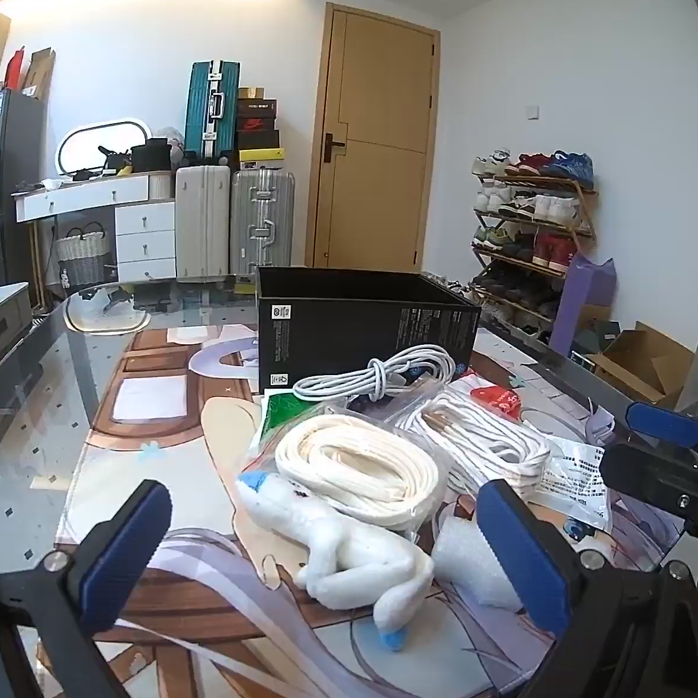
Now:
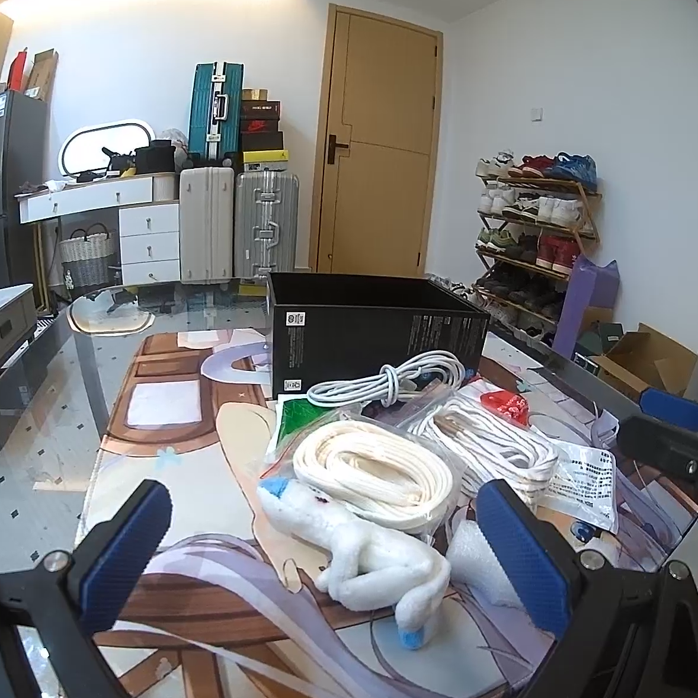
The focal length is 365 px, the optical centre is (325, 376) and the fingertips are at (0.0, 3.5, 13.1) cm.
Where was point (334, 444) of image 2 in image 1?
[317, 438]
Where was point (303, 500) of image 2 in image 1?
[281, 494]
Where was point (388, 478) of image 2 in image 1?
[372, 473]
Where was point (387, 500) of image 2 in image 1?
[370, 496]
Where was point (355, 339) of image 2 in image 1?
[342, 332]
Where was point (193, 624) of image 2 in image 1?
[170, 620]
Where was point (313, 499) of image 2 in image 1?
[291, 493]
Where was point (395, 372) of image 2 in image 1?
[383, 366]
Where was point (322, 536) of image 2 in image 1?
[301, 531]
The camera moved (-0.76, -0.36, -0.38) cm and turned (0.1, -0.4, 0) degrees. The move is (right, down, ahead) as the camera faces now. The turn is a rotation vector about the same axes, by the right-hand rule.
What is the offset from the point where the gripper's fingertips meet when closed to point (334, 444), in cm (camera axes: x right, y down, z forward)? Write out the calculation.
In image 1: (317, 438)
Lens distortion: small
Without the rotation = (317, 438) rotated by (-0.1, 0.4, 0) degrees = (320, 439)
Shift in x = 320 − 334 = -14 px
Pixels from centre = 320 − 325 = -5 px
Depth = (focal length × move right − pixels from centre × move ahead) ÷ shift = (365 × (-0.76) − (-5) × (-0.38)) ÷ (-14) = (-277.4 − 1.9) ÷ (-14) = -279.3 ÷ (-14) = 19.9 cm
Right of the camera = (x − centre x) × depth ÷ focal length = (334 − 325) × 19.9 ÷ 365 = 0.5 cm
Down from the camera = (y − centre y) × depth ÷ focal length = (444 − 376) × 19.9 ÷ 365 = 3.7 cm
Offset = (right, down, depth) − fingertips = (0.5, 3.7, 19.9) − (0.0, 3.5, 13.1) = (0.5, 0.2, 6.8) cm
Between the fingers? no
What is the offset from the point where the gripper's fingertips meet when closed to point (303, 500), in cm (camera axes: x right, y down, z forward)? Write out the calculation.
In image 1: (281, 494)
Lens distortion: too large to triangulate
Depth by eye ≈ 14.9 cm
Right of the camera ≈ -0.9 cm
Down from the camera ≈ 5.3 cm
Offset = (right, down, depth) − fingertips = (-0.9, 5.3, 14.9) − (0.0, 3.5, 13.1) = (-0.9, 1.8, 1.8) cm
Between the fingers? no
